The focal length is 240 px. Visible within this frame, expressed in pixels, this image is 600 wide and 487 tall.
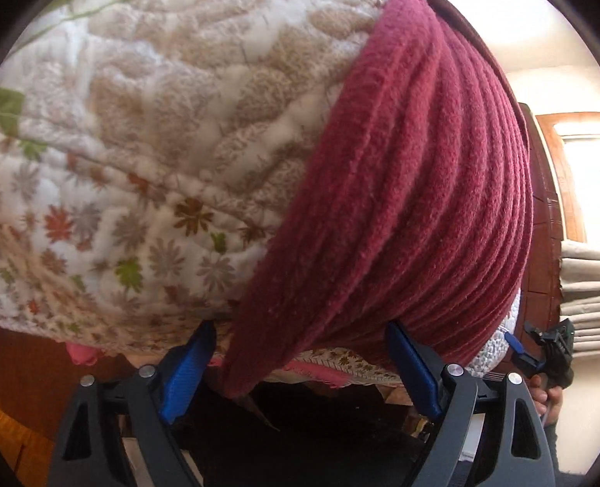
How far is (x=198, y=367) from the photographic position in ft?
0.25

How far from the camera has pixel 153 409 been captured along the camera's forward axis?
4.6cm

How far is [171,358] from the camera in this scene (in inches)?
2.75

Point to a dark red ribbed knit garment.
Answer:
(409, 194)

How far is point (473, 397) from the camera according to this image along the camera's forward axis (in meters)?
0.05

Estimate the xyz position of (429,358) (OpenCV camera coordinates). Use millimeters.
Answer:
(49, 43, 72)

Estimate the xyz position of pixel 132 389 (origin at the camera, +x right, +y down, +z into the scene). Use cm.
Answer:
(-5.4, 4.6, 5.1)

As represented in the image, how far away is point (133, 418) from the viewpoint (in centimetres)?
4.0

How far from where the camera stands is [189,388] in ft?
0.22

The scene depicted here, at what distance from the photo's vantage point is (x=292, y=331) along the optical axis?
0.09 metres

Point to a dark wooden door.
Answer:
(540, 224)

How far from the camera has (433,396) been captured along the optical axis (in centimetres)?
5.7

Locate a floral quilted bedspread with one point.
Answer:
[154, 155]
